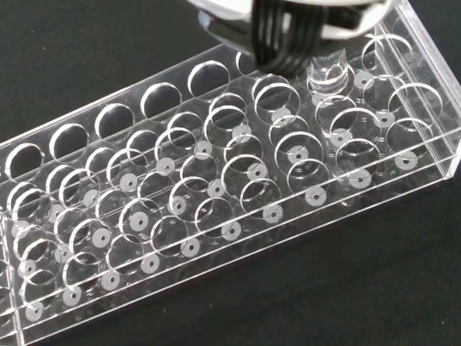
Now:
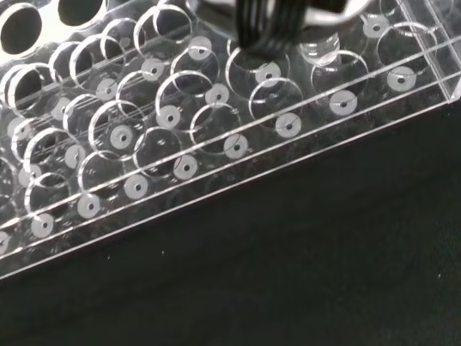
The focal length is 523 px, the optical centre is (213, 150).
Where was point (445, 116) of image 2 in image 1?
[442, 190]
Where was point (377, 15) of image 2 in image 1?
[385, 112]
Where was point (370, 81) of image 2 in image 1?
[382, 163]
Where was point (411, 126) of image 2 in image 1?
[415, 198]
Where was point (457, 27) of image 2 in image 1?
[447, 124]
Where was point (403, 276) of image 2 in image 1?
[413, 323]
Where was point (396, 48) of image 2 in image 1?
[402, 140]
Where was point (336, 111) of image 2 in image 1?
[354, 185]
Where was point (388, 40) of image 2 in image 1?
[394, 130]
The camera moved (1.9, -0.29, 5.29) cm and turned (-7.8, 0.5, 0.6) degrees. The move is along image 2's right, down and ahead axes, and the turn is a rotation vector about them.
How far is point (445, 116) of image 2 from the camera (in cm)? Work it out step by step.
Match in image 1: (442, 190)
Lens distortion: small
With the camera's turn undone = (442, 190) rotated by (7.8, -0.5, -0.6) degrees = (436, 116)
Parallax in x = 436 - 445 = -9 px, too small to triangulate
Depth by eye ≈ 21.0 cm
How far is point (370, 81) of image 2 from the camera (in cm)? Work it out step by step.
Match in image 1: (382, 163)
Lens distortion: small
With the camera's turn undone = (382, 163) rotated by (7.8, -0.5, -0.6) degrees = (378, 90)
Parallax in y = 90 - 81 = 9 px, too small to triangulate
Depth by eye ≈ 21.5 cm
